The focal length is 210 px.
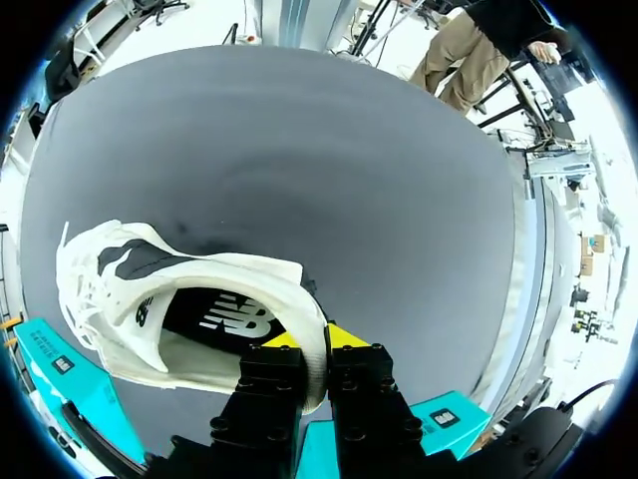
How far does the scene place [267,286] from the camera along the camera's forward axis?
9.6 cm

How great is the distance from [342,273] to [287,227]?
0.094m

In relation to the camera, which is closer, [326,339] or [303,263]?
[326,339]

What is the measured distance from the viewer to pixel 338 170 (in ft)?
0.900

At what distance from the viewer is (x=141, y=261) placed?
21.8 centimetres

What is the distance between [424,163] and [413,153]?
2.6 cm

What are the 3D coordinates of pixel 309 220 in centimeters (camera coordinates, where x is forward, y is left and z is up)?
(26.6, 1.0, 3.1)

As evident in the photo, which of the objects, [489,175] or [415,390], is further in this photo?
[489,175]

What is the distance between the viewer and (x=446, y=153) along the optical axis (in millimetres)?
321

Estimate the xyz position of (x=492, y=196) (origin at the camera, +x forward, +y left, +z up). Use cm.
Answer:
(35.5, -41.0, 11.4)

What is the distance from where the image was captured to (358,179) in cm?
28.0

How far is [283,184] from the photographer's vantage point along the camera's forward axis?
0.851 ft

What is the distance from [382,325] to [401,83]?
448 mm

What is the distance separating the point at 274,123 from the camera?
0.840ft

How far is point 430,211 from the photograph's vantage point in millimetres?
308

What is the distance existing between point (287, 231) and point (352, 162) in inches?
5.23

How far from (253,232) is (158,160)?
0.618ft

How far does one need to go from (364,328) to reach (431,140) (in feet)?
1.134

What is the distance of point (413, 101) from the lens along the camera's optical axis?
30.6 cm

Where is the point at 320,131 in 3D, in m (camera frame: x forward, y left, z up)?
(0.269, -0.004, 0.161)

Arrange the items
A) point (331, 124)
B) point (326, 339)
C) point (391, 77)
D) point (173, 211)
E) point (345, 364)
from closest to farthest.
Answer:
point (345, 364) < point (326, 339) < point (173, 211) < point (331, 124) < point (391, 77)

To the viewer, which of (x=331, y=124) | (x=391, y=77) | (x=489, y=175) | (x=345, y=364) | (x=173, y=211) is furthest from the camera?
(x=489, y=175)

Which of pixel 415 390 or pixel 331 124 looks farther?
pixel 415 390
